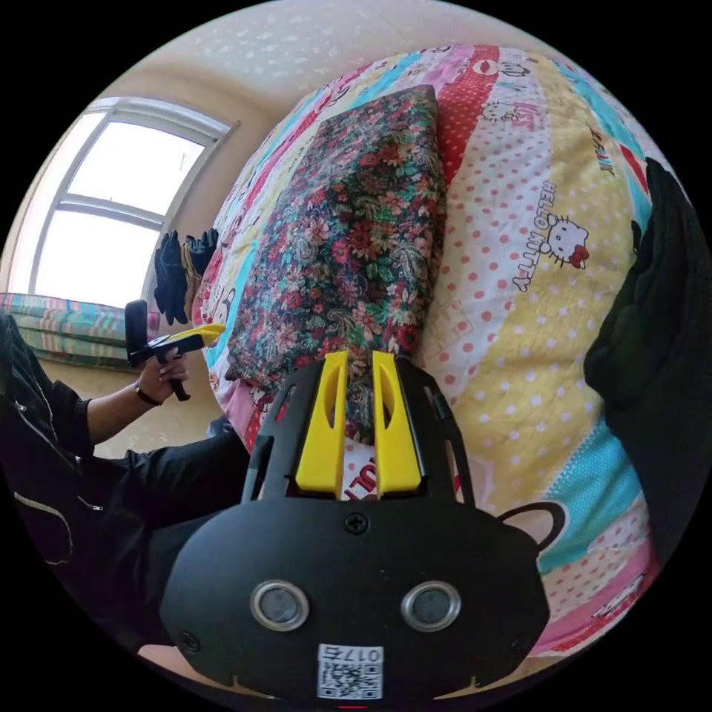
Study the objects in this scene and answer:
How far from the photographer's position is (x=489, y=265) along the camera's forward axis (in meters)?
0.13

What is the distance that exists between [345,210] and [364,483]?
0.26 meters

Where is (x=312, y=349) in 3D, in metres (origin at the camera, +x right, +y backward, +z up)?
(-0.042, -0.190, 0.013)

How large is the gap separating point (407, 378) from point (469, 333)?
8.0cm

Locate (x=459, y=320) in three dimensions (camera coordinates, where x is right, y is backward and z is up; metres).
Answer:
(0.078, -0.146, 0.033)

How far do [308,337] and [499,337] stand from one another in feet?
0.53

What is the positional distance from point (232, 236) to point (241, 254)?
0.18 meters

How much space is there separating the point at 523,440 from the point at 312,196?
29.6cm

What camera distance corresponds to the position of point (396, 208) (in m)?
0.16

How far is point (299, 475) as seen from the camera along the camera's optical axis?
0.200ft

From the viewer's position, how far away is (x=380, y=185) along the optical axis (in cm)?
16.0

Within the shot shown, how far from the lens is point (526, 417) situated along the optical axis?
110mm

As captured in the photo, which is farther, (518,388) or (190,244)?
(190,244)

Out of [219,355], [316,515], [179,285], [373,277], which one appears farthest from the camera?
[179,285]

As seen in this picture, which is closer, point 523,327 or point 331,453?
point 331,453

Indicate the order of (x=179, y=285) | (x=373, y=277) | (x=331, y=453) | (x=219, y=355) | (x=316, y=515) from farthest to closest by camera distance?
1. (x=179, y=285)
2. (x=219, y=355)
3. (x=373, y=277)
4. (x=331, y=453)
5. (x=316, y=515)

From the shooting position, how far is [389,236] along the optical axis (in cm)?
16.6

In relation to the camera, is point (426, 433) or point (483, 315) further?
point (483, 315)

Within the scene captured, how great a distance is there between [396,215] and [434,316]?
10.3 centimetres

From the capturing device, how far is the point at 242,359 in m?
0.25

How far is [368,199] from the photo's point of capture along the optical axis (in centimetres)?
16.6

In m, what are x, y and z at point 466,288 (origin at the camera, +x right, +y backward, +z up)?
(0.086, -0.144, 0.059)

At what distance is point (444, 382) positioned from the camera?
149 millimetres
